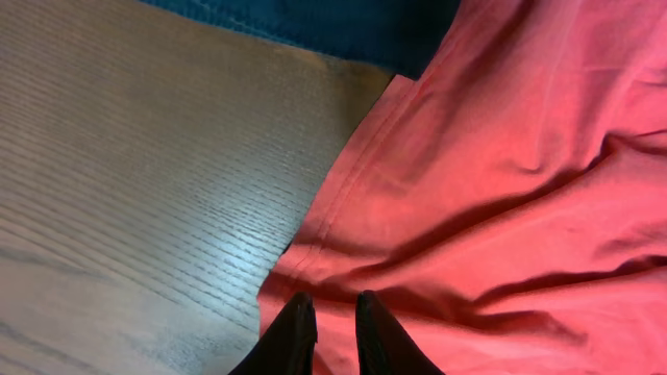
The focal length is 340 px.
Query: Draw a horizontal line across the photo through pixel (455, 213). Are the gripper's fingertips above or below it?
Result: below
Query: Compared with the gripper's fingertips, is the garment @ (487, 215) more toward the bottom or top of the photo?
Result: top
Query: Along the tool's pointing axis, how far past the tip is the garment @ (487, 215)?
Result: approx. 5 inches
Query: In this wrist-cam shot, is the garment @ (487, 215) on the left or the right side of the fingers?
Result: right
